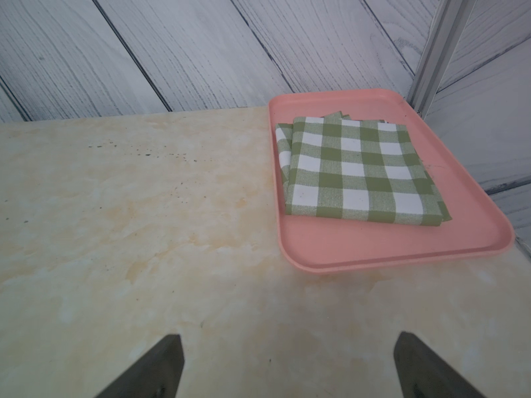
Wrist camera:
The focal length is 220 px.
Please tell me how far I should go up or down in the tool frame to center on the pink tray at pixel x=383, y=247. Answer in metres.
For the arm to point straight at the pink tray at pixel x=383, y=247, its up/down shift in the gripper frame is 0.030 meters down.
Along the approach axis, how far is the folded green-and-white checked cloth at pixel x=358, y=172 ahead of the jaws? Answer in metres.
I'd say 0.172 meters.
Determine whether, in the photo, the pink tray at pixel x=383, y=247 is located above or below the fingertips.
The pink tray at pixel x=383, y=247 appears above the fingertips in the photo.
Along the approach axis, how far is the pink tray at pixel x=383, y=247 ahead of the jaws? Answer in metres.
I'd say 0.103 meters.
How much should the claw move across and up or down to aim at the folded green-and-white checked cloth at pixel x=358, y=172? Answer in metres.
The move is 0.072 meters right and 0.014 meters up.
